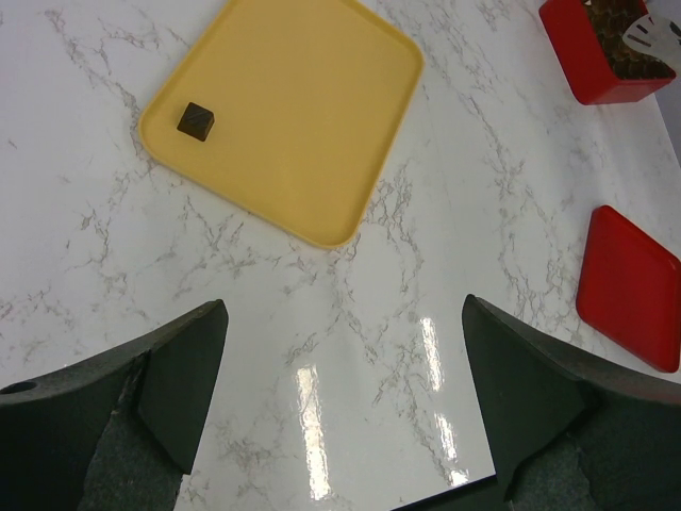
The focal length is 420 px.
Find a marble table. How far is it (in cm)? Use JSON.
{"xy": [320, 257], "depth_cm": 40.6}
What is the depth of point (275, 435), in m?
0.348
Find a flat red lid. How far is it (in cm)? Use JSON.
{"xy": [633, 289], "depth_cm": 57.4}
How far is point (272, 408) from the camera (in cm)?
35.3
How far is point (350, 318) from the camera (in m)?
0.402
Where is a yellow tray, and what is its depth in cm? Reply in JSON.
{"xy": [310, 139], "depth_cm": 43.3}
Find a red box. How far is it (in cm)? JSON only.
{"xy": [591, 64], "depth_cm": 61.0}
